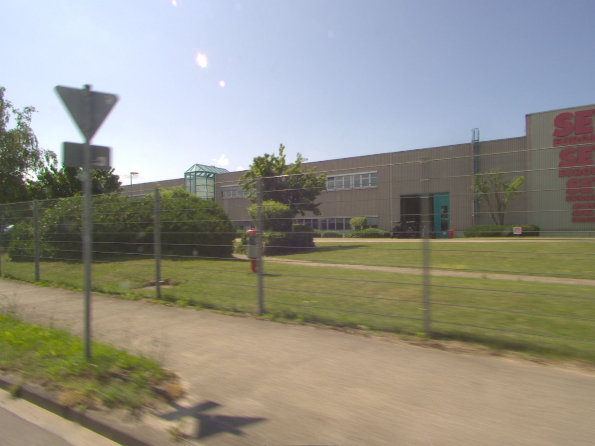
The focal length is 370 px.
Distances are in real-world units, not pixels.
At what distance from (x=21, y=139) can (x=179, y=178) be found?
46482 mm

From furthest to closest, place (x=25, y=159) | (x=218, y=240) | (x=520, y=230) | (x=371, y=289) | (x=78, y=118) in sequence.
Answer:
1. (x=520, y=230)
2. (x=25, y=159)
3. (x=218, y=240)
4. (x=371, y=289)
5. (x=78, y=118)

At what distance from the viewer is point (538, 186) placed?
36641mm

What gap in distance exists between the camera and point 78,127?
3.55m

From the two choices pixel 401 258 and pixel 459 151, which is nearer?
pixel 401 258

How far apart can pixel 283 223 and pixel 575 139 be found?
109 feet

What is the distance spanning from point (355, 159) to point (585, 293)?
42.8 meters

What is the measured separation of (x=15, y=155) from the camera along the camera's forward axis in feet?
68.0

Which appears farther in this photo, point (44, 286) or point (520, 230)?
point (520, 230)

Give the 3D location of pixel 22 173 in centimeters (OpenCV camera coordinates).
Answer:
(-1557, -266, 2118)

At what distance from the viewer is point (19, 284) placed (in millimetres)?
9569

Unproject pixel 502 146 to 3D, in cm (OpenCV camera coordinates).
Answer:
(2192, -785, 3846)

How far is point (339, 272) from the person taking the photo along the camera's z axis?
974 cm

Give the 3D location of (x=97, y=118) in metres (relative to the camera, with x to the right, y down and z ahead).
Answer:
(-1.97, -1.00, 3.68)

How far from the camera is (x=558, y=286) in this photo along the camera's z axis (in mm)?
6789

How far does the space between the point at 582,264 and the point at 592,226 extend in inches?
1228

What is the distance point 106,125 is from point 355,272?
695cm

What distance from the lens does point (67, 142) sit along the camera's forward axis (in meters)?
3.55

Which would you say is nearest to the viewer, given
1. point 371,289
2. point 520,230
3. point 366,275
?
point 371,289

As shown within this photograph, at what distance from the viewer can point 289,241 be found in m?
17.2

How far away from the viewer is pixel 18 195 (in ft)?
67.8

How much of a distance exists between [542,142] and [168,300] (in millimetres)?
41384

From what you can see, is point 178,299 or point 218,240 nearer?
point 178,299
